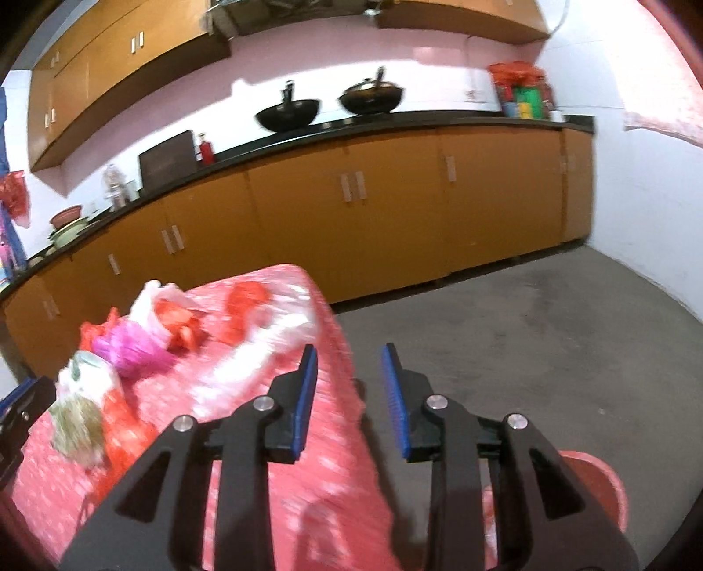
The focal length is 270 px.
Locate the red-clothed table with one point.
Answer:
[273, 504]

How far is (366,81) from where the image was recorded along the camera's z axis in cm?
100.0

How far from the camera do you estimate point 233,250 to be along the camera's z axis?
3.357ft

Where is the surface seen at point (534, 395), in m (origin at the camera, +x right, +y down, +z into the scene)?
(0.563, 0.335, 0.633)

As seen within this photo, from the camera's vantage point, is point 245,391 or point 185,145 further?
point 185,145

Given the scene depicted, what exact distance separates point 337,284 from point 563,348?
96.7cm

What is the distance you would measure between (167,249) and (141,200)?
0.256m

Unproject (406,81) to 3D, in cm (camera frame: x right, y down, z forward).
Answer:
(33.8, -123.7, 125.7)

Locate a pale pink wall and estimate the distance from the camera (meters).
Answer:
(273, 66), 1.123 meters

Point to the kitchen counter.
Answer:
(395, 123)

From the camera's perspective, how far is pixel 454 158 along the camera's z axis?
3.204ft

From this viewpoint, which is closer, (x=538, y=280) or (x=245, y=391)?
(x=245, y=391)

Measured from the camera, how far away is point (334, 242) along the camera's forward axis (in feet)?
3.540

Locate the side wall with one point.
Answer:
(650,219)

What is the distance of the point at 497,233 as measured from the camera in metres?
1.166

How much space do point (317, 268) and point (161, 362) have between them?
2.852ft

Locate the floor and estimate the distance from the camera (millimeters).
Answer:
(527,316), 938 millimeters

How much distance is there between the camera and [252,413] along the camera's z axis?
0.072 metres

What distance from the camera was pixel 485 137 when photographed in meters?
0.942

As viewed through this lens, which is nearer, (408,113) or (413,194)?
(413,194)

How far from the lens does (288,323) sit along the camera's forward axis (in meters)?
0.264

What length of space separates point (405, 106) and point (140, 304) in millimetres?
1640
